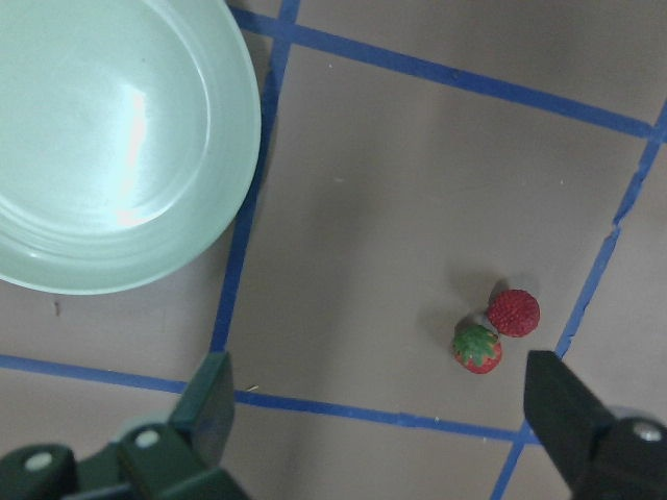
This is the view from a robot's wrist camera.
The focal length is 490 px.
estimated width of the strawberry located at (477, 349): 3.0 cm
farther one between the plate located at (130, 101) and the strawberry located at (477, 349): the strawberry
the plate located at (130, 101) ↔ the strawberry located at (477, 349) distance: 25.0 cm
